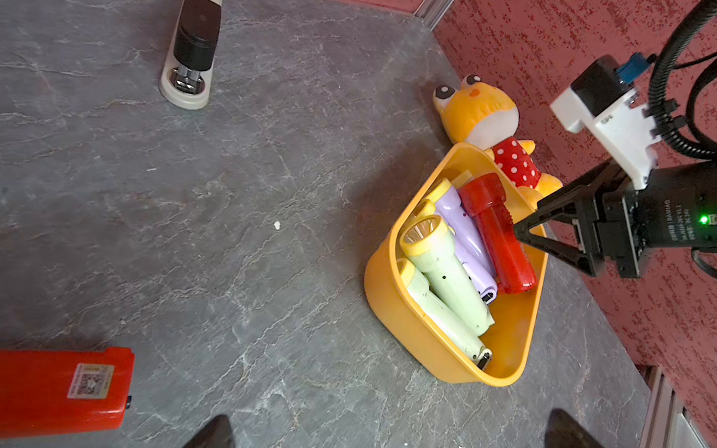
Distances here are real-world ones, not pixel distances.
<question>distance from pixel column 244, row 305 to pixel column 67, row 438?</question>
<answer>110 millimeters</answer>
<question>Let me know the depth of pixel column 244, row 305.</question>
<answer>268 millimeters</answer>
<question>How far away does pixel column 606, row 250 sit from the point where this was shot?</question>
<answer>248 millimeters</answer>
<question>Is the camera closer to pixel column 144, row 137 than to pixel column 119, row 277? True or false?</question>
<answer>False</answer>
